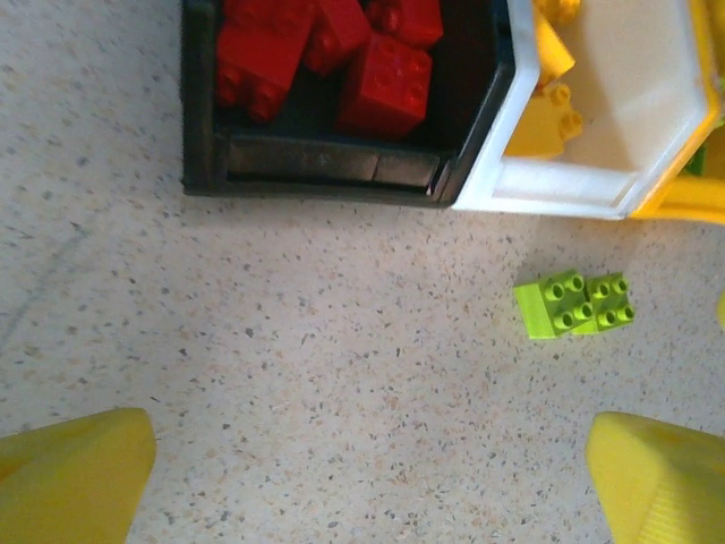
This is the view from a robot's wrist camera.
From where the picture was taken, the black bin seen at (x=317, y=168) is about 174mm away.
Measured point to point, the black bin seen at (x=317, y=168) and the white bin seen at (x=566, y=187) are 134mm apart.
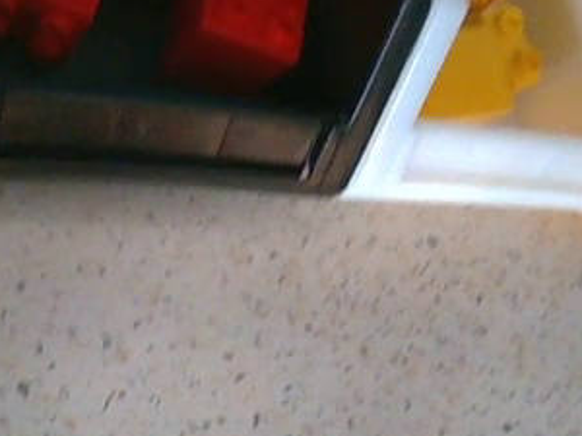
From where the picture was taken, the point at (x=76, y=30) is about 209mm away.
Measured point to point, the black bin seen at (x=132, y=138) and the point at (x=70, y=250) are 46mm apart.
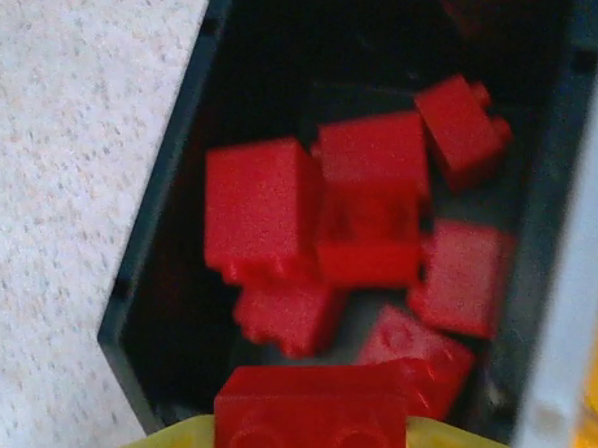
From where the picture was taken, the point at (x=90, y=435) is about 234mm away.
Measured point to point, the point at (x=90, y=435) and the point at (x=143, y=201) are 138mm apart.
